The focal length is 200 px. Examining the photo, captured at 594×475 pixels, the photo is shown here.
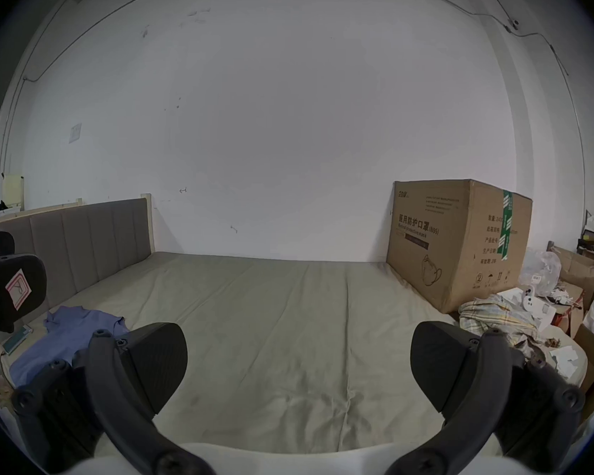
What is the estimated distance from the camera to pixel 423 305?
0.664 meters

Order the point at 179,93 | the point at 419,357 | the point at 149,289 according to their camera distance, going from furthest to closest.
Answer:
the point at 179,93 > the point at 149,289 > the point at 419,357

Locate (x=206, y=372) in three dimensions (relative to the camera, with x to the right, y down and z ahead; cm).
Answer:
(-20.3, 30.4, 35.9)

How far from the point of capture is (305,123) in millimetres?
1001

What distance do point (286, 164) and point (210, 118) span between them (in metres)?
0.537

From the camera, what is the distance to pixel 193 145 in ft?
3.311

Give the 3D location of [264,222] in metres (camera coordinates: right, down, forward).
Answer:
(-0.183, -0.087, 1.126)

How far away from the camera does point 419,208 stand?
2.731ft

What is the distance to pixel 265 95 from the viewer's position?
95.5cm

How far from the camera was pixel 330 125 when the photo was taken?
39.56 inches

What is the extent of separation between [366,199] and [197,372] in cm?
110.6

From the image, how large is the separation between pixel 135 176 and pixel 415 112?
185.8 cm

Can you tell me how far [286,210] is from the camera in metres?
1.114

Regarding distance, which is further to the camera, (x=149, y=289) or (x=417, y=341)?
(x=149, y=289)

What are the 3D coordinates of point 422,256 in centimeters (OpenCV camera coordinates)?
(56.3, 8.8, 79.9)

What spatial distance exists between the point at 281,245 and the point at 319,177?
1.429ft

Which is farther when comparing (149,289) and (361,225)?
(361,225)

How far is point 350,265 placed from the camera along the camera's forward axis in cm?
110.2

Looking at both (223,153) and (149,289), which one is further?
(223,153)

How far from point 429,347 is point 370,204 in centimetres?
113.4

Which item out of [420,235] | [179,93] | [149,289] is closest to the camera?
[149,289]

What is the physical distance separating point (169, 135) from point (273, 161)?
69.4cm

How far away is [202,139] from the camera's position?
1.004 m
